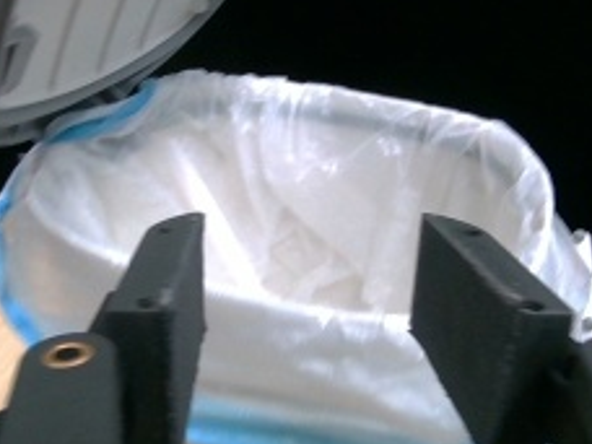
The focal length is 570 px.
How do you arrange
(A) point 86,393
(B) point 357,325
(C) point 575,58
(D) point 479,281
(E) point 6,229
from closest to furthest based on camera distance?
(A) point 86,393 → (D) point 479,281 → (B) point 357,325 → (E) point 6,229 → (C) point 575,58

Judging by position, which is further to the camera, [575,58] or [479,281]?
[575,58]

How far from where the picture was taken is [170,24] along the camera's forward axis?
0.293m

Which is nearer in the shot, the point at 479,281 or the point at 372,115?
the point at 479,281

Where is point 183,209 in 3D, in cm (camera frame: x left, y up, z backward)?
(6.0, 0.7, -29.3)

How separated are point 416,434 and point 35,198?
159mm

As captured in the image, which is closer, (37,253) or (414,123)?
(37,253)

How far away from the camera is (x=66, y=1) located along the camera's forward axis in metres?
0.197

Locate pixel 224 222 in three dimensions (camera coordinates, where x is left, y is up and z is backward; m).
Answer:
(0.040, 0.000, -0.313)

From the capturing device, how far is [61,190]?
0.744 feet

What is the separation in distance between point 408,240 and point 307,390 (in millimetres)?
160

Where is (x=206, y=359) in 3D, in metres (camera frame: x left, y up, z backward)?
(0.029, -0.044, -0.178)

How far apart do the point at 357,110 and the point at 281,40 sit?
0.709 meters

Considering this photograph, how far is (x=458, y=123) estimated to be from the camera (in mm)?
298

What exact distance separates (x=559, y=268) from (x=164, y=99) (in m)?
0.202

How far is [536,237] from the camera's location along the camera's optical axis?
8.18 inches

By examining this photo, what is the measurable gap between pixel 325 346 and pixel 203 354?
4.1 cm

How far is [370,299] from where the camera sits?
308 mm

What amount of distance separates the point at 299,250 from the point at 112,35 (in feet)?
0.487

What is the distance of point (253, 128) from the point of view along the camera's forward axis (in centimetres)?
32.5

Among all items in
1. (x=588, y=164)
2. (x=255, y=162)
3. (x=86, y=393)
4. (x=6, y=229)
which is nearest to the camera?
(x=86, y=393)

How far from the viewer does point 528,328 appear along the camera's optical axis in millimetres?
74

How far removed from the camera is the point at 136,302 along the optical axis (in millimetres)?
73
